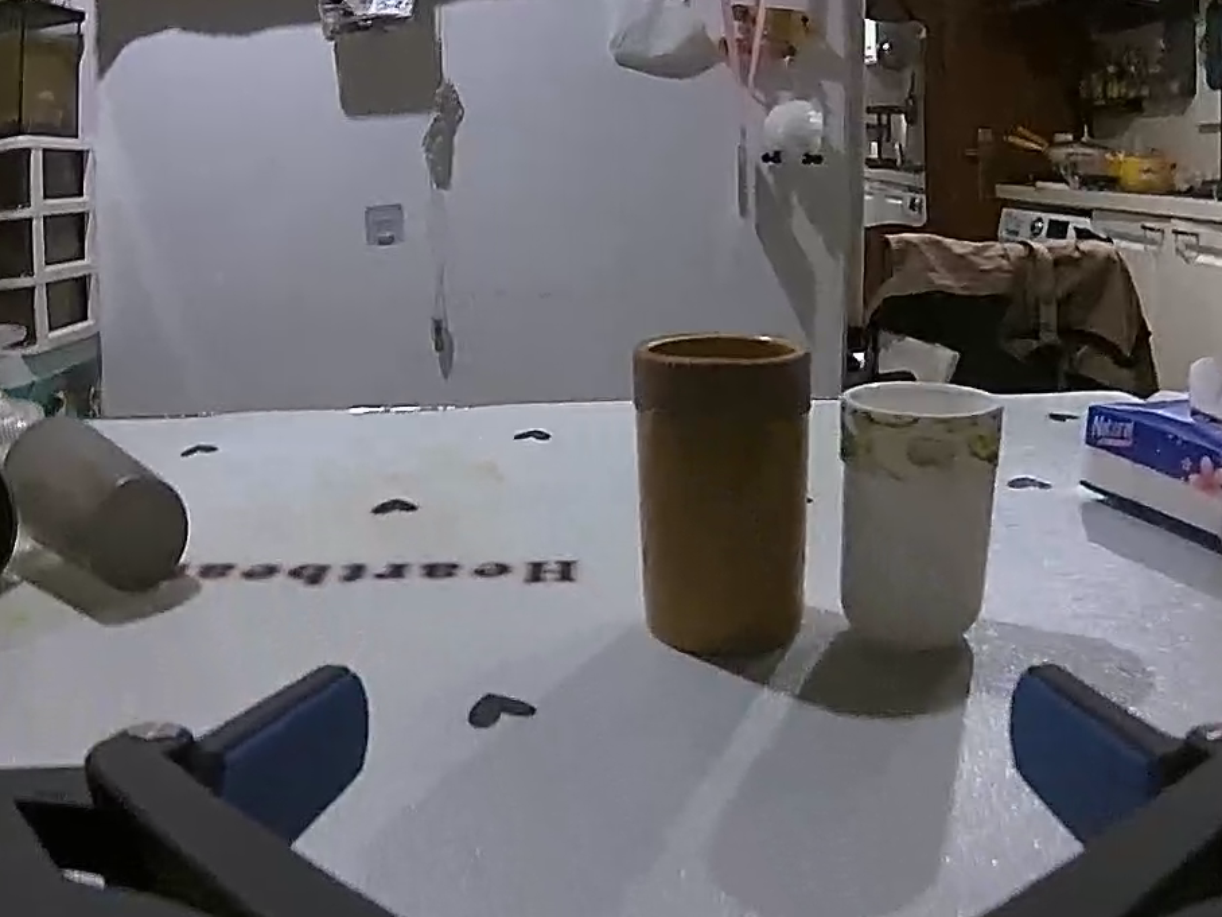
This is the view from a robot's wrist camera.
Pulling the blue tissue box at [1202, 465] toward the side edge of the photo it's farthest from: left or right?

left

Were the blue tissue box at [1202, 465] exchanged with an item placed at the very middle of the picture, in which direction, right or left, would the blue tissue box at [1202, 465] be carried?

left

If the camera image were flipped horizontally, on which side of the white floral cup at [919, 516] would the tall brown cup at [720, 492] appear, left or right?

right

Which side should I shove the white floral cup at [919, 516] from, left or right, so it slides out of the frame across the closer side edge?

left

